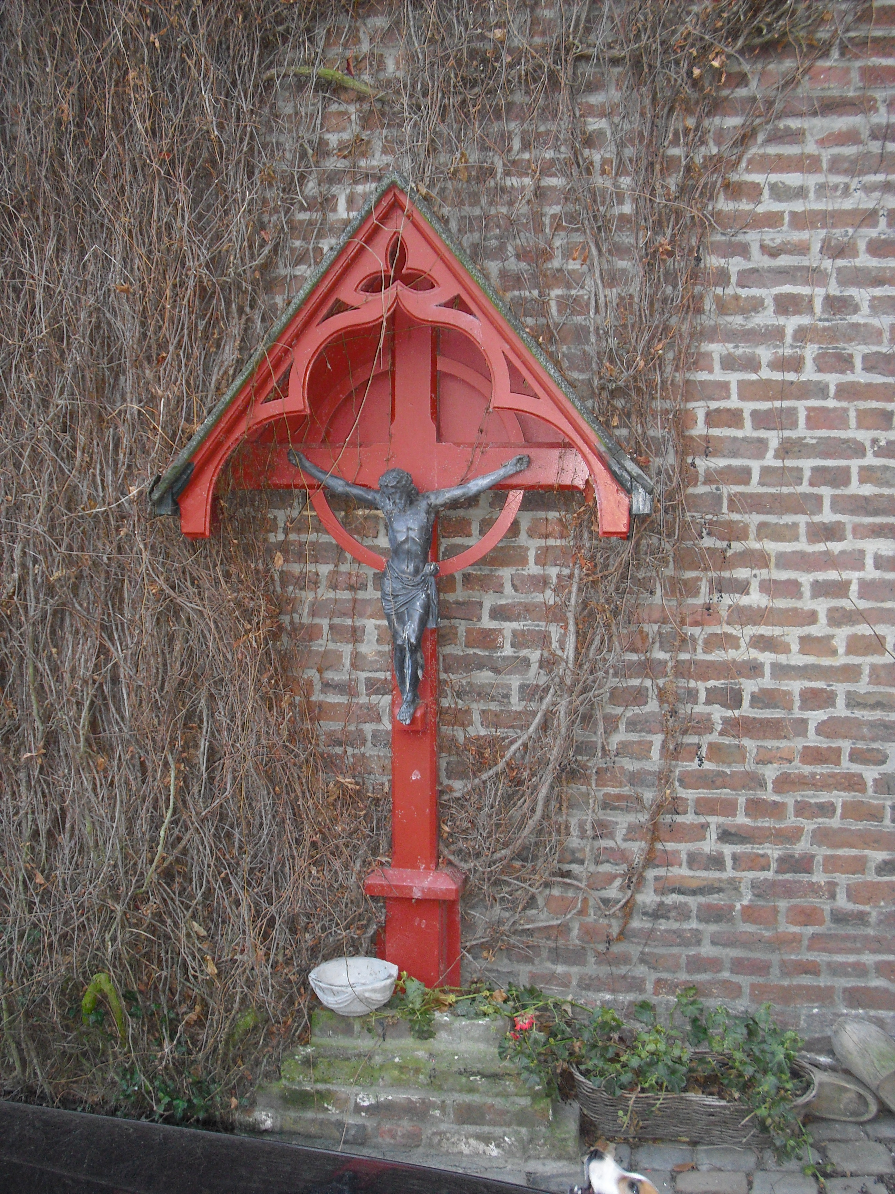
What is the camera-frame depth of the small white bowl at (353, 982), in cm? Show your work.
Edge pixels: (308, 978), (396, 978)
Real span parallel to the image plane ≈ 21.3 cm
Apparent span = 396 - 308 = 88 px
Focal length ≈ 1310 px
Depth = focal length · real span / apparent span = 1310 · 21.3 / 88 = 317.1 cm
